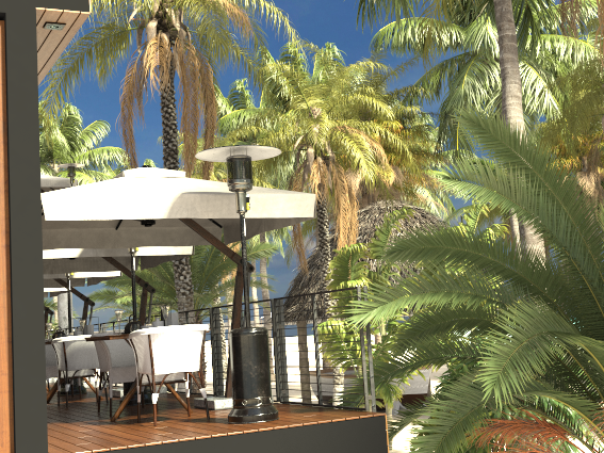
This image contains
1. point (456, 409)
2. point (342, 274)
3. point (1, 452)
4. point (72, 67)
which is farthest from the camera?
point (72, 67)

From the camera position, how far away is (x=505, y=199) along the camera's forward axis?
740 cm

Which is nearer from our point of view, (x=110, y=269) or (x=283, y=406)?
(x=283, y=406)

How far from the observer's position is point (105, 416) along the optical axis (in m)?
9.15

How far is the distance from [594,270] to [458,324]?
1.57 metres

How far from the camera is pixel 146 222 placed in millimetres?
8977

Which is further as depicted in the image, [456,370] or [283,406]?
[456,370]

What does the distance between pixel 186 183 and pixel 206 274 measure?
1578 cm

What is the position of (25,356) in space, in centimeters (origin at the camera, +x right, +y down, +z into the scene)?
(-177, 83, 623)

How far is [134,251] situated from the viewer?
34.8 feet

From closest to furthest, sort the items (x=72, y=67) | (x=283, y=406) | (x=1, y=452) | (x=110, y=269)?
(x=1, y=452) < (x=283, y=406) < (x=110, y=269) < (x=72, y=67)

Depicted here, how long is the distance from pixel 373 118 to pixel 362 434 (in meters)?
27.6

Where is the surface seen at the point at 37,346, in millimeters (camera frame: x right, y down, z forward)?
(-1706, 777, 6269)

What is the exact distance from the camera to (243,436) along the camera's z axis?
679 centimetres

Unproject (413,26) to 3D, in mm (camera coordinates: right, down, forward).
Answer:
(3846, -6890, 32107)

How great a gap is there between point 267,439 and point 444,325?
3018 millimetres

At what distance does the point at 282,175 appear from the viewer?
139 feet

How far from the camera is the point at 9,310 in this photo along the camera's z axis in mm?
6288

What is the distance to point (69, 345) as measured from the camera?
35.6 feet

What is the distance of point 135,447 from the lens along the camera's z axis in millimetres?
6472

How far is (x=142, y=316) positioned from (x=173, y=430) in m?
5.16

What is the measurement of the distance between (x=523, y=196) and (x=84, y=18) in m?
3.63

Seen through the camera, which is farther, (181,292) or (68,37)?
(181,292)
